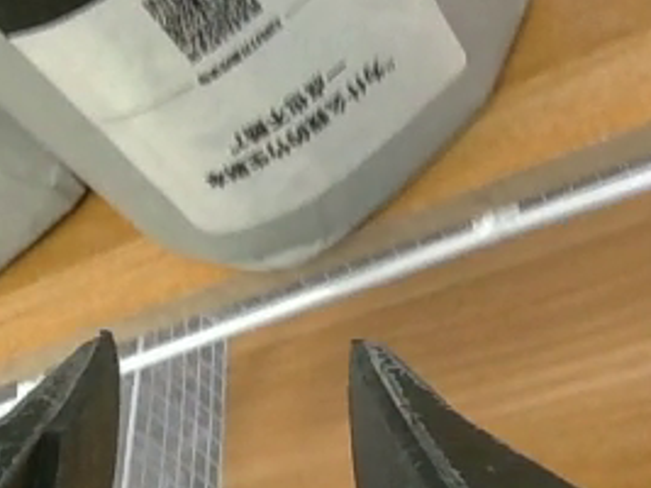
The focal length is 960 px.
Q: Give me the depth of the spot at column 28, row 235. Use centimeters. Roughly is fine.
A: 24 centimeters or so.
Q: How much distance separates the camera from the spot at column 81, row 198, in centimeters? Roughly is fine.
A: Estimated at 24 centimeters.
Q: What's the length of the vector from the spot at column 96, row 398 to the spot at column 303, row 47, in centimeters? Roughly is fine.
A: Straight line: 7 centimeters.
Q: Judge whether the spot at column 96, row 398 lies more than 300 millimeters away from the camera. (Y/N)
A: N.
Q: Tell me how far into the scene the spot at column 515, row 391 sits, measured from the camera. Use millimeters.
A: Approximately 430 millimeters.
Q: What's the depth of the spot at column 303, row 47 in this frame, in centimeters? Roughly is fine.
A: I'd estimate 16 centimeters.
